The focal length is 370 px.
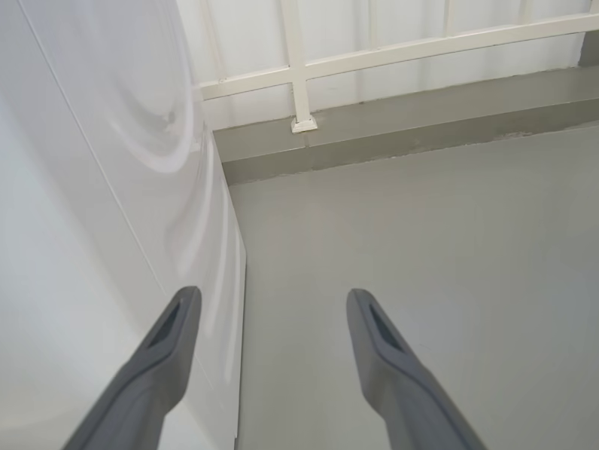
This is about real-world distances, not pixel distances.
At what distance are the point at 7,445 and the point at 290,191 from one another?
77.3 centimetres

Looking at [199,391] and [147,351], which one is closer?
[147,351]

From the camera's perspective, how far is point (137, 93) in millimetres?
305

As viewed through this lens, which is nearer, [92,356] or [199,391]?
[92,356]

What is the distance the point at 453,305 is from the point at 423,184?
1.282 ft

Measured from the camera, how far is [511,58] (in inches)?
42.74

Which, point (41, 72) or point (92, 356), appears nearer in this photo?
point (41, 72)

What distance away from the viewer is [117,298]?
0.759ft

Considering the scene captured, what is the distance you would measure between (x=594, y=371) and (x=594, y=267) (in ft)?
0.701

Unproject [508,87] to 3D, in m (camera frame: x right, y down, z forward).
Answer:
(0.591, -0.389, 1.095)

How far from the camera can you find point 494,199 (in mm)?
822

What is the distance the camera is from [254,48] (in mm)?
924

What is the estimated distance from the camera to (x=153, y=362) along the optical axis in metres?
0.072

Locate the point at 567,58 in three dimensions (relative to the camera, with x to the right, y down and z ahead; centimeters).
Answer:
(76.7, -47.7, 111.0)

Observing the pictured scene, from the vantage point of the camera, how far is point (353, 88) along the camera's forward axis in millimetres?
1075

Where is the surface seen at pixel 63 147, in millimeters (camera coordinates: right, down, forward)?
(-131, -44, 193)

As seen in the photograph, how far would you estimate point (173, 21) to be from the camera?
0.447m

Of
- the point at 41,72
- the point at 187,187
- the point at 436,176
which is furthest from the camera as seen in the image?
the point at 436,176

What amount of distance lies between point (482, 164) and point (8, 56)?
3.247ft

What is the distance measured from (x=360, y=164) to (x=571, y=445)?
29.68 inches

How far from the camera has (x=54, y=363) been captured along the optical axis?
0.259m

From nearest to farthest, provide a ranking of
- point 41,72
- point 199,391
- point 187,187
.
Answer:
point 41,72 < point 199,391 < point 187,187

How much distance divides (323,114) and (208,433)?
91.4cm
